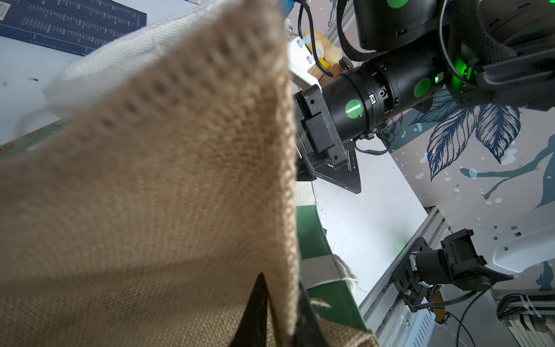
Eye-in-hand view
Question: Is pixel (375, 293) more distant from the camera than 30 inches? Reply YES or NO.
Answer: NO.

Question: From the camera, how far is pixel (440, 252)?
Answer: Roughly 16.2 inches.

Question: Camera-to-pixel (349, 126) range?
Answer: About 6.7 inches.

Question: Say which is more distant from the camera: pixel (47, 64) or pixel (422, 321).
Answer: Pixel (422, 321) is further away.

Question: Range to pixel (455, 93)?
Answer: About 6.2 inches.

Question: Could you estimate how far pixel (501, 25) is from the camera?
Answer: 5.2 inches, roughly.

